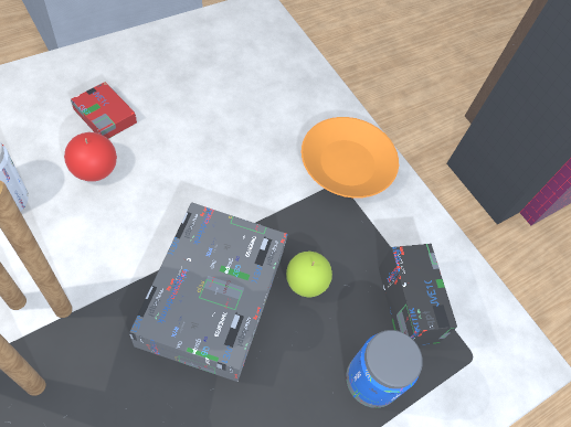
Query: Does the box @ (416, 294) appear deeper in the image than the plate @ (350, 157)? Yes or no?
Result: No
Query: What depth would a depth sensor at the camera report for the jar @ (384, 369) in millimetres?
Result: Around 714 millimeters
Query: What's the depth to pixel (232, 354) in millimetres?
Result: Around 755 millimeters
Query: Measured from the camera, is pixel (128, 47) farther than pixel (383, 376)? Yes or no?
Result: Yes
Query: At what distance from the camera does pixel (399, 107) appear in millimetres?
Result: Around 2064 millimeters
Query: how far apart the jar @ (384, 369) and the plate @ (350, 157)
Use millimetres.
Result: Around 423 millimeters
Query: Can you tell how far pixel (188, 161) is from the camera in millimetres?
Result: Around 978 millimeters
